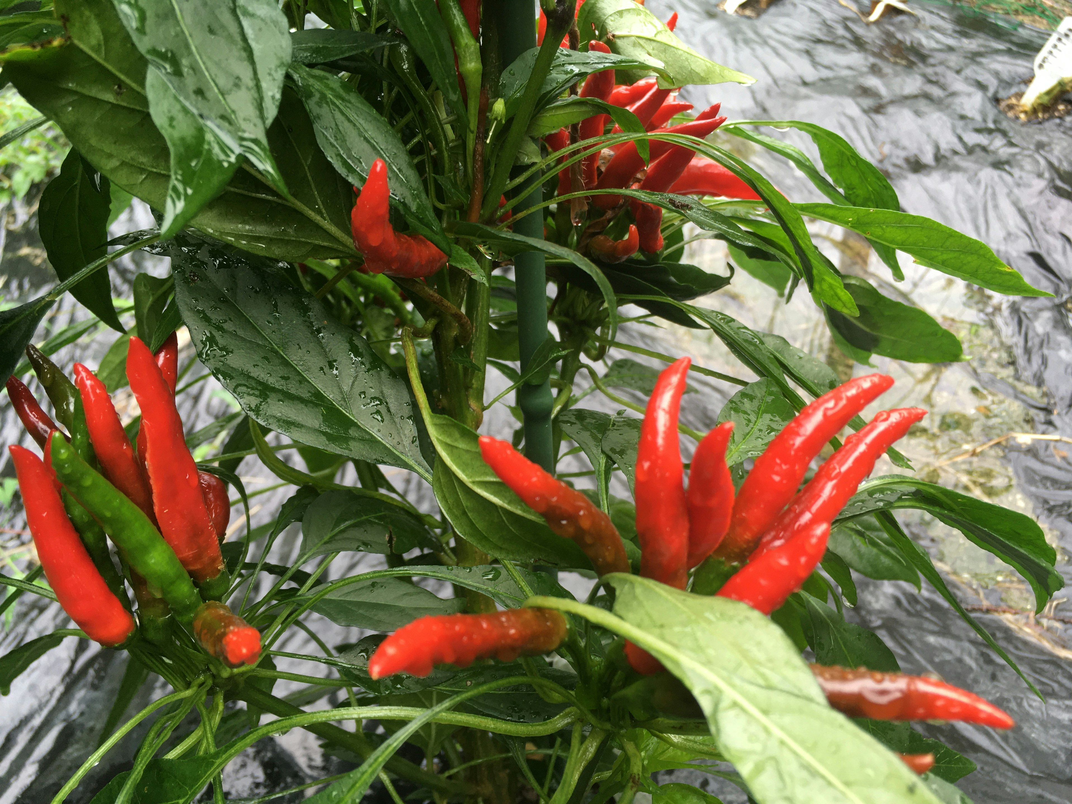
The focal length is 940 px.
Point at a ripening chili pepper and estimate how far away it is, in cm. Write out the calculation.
Position in the image: (174, 475)
Endpoints: (133, 338), (210, 595)
Size in pixels = sqrt((210 - 133)^2 + (595 - 338)^2) = 268 px
True size ≈ 5.7 cm
Depth = focal length * true size / size in pixels = 940 * 5.7 / 268 = 20.0 cm
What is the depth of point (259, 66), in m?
0.15
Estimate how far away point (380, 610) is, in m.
0.23
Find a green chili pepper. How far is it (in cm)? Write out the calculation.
Position in the image: (129, 531)
Endpoints: (54, 438), (195, 610)
Size in pixels = sqrt((195 - 54)^2 + (610 - 438)^2) = 222 px
True size ≈ 4.5 cm
Depth = focal length * true size / size in pixels = 940 * 4.5 / 222 = 19.1 cm
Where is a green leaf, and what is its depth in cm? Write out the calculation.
Position in the image: (292, 359)
Endpoints: (172, 256), (429, 475)
Size in pixels = sqrt((429 - 172)^2 + (475 - 256)^2) = 338 px
True size ≈ 7.9 cm
Depth = focal length * true size / size in pixels = 940 * 7.9 / 338 = 22.0 cm
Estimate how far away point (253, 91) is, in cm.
14.8
